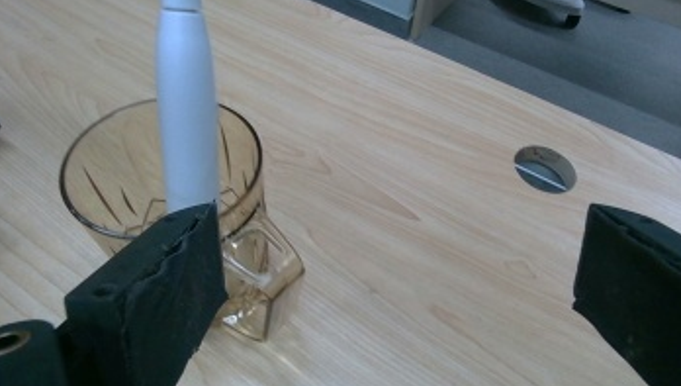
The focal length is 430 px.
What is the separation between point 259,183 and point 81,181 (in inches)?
2.95

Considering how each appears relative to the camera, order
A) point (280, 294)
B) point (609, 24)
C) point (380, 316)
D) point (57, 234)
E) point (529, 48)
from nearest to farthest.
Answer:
point (280, 294) < point (380, 316) < point (57, 234) < point (529, 48) < point (609, 24)

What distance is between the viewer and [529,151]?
1.117 ft

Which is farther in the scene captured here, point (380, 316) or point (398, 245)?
point (398, 245)

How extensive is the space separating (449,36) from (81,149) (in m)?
1.50

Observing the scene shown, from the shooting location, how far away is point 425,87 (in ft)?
1.24

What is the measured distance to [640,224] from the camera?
0.08m

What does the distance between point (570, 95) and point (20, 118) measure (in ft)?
4.71

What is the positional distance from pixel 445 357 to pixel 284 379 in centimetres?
8.8

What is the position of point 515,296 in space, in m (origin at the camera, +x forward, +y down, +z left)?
(0.257, 0.064, -0.109)

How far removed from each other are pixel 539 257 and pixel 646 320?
220 millimetres

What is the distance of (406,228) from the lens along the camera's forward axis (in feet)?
0.93

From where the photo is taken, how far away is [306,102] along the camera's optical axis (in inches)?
13.96

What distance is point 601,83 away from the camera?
4.558ft

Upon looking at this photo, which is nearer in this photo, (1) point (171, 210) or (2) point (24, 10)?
(1) point (171, 210)

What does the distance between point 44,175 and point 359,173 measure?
211 millimetres

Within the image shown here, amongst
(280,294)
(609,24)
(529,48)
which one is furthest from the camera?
(609,24)

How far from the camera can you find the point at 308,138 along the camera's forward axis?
1.082ft

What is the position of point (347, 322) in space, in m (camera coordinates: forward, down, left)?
(0.242, 0.074, -0.004)

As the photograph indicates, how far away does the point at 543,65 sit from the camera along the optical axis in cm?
142.6

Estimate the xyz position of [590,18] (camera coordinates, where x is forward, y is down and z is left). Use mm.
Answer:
(1647, -699, -1001)

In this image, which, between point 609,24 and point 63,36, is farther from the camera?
point 609,24

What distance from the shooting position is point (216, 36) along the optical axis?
402mm
